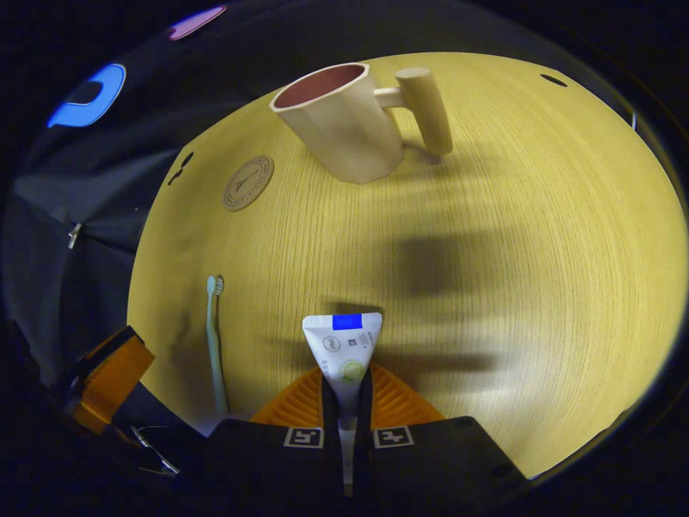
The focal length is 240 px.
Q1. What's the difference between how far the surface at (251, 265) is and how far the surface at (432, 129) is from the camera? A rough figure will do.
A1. The surface at (251, 265) is farther from the camera than the surface at (432, 129) by 98 millimeters.

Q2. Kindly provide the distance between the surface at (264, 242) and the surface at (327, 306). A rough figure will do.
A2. distance from the surface at (264, 242) to the surface at (327, 306) is roughly 102 millimeters

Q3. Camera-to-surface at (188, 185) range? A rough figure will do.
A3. From the viewpoint of this photo, the surface at (188, 185) is 395 millimeters away.

